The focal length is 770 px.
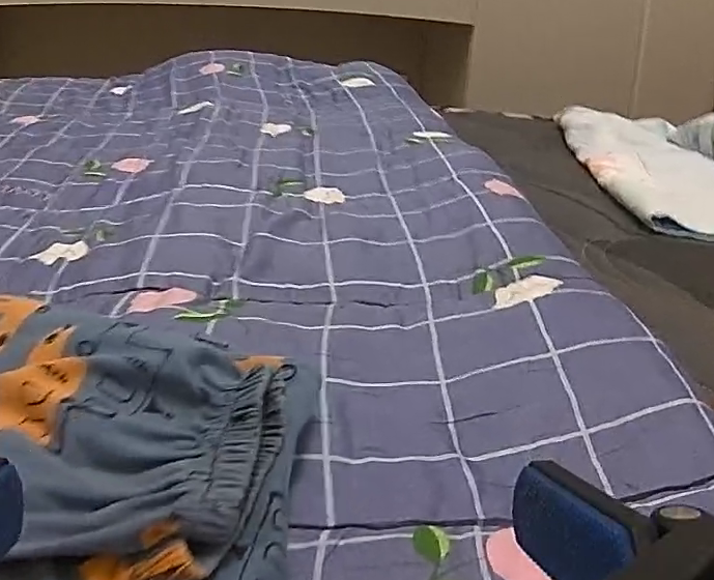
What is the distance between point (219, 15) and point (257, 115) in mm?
991

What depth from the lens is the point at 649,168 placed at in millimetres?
1012

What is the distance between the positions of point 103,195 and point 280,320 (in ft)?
1.084

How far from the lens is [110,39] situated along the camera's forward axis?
1857 mm

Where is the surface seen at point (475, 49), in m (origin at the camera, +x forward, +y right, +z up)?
(1.868, 0.307, 0.605)

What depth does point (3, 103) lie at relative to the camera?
1086 millimetres

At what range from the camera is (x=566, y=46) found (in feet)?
6.184

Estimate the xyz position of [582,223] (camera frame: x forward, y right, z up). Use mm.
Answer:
(855, 260, 75)

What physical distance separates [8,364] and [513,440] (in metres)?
0.250

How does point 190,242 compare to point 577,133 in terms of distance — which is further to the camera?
point 577,133

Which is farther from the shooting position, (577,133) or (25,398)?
(577,133)

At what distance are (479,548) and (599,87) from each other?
185.2 cm

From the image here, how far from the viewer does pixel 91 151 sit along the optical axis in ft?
2.809

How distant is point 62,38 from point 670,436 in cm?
189.4

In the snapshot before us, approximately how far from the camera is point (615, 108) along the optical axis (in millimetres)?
1966

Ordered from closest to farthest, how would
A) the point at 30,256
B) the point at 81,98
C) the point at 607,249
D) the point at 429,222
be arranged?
the point at 30,256
the point at 429,222
the point at 607,249
the point at 81,98

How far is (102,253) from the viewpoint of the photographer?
0.557 metres

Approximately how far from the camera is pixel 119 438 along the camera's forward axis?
284 mm

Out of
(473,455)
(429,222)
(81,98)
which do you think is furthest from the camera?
(81,98)

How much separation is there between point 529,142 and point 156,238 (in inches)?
32.03

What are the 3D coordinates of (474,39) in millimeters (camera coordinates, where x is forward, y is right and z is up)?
(1859, 304, 627)

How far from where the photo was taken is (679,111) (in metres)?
1.989

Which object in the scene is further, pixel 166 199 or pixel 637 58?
pixel 637 58
